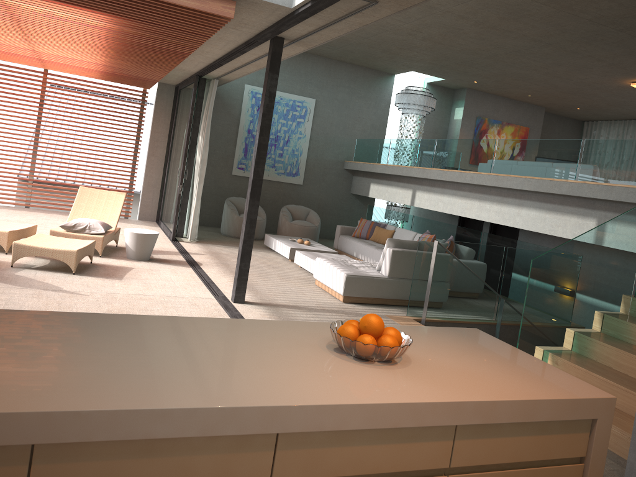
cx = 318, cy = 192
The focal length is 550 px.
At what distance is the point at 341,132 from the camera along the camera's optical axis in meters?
13.3

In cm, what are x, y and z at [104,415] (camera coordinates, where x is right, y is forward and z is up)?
(-52, 133, -54)

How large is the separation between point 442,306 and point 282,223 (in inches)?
210

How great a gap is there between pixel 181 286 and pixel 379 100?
853 centimetres

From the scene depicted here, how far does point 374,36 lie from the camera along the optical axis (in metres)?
10.5

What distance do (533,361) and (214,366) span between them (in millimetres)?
1381

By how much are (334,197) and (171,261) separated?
243 inches

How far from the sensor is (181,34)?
5769 millimetres

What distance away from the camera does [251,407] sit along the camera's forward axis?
1474 mm

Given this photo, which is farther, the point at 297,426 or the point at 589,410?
the point at 589,410

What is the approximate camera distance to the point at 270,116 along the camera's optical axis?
19.7 feet

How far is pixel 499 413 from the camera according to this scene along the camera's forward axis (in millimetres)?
1809

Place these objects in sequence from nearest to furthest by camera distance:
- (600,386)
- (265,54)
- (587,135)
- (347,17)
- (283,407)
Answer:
(283,407) → (600,386) → (347,17) → (265,54) → (587,135)

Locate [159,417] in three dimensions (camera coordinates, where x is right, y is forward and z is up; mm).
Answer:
(-398, 1381, -567)

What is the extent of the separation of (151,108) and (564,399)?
63.5ft

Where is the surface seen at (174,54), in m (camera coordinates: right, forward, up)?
(-1.81, 6.94, 1.75)

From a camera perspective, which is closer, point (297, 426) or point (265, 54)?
point (297, 426)

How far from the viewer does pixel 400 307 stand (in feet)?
23.3

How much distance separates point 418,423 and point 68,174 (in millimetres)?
14146

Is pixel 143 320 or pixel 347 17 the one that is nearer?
pixel 143 320

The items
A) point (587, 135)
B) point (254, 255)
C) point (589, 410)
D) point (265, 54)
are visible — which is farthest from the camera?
point (587, 135)

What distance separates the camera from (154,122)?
1167cm

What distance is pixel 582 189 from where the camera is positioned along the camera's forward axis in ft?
22.8
